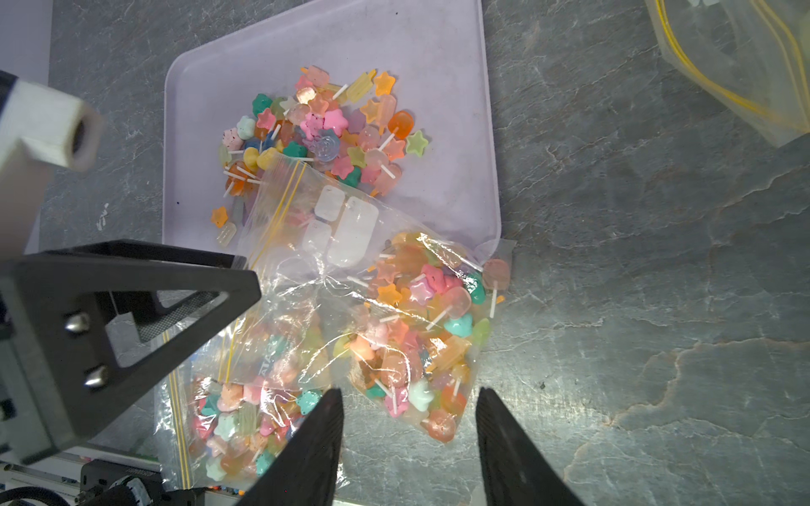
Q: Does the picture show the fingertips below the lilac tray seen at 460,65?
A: Yes.
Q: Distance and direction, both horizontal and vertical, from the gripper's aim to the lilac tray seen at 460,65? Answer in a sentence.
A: The offset is 1.9 inches right and 4.3 inches up.
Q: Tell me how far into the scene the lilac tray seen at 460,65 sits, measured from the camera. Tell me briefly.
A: 10.2 inches from the camera.
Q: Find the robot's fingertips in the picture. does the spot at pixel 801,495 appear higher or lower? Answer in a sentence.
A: In the picture, the spot at pixel 801,495 appears lower than the robot's fingertips.
